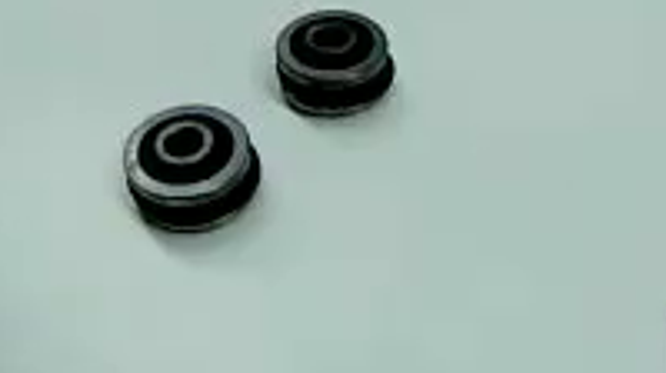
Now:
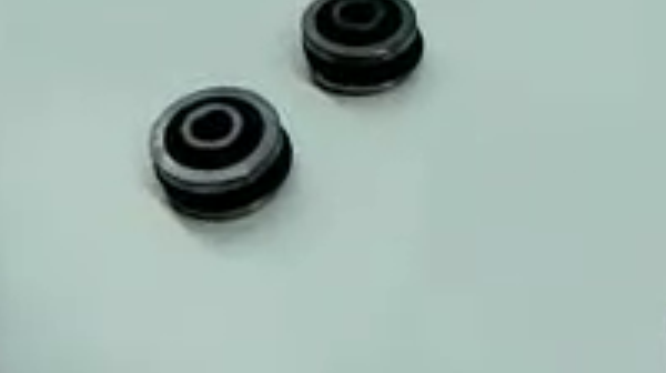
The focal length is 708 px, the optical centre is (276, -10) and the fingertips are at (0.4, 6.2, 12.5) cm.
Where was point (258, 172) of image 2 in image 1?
[228, 187]
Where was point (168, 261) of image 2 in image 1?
[140, 271]
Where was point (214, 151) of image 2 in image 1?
[185, 166]
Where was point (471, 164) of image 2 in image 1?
[439, 186]
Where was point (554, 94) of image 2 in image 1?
[525, 120]
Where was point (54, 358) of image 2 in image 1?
[28, 360]
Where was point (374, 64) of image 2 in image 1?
[346, 88]
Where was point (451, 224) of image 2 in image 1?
[417, 244]
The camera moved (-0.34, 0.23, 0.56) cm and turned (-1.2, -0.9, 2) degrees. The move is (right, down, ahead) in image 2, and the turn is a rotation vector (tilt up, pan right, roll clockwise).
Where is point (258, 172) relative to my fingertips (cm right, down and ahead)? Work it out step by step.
In image 1: (228, 187)
Lens distortion: too large to triangulate
Depth ≈ 20.1 cm
Right of the camera = (x - centre x) · depth / focal length = (258 - 276) · 20.1 / 708 = -0.5 cm
Down from the camera = (y - centre y) · depth / focal length = (172 - (-10)) · 20.1 / 708 = 5.2 cm
Offset = (right, down, depth) - fingertips = (-0.5, 5.2, 20.1) - (0.4, 6.2, 12.5) = (-0.9, -1.0, 7.6) cm
If I closed now, would that point be between the fingertips? no
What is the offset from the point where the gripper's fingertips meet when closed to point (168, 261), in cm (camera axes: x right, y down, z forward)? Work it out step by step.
In image 1: (140, 271)
Lens distortion: too large to triangulate
Depth ≈ 19.6 cm
Right of the camera ≈ -3.2 cm
Down from the camera ≈ 8.0 cm
Offset = (right, down, depth) - fingertips = (-3.2, 8.0, 19.6) - (0.4, 6.2, 12.5) = (-3.6, 1.8, 7.1) cm
If I closed now, would that point be between the fingertips? no
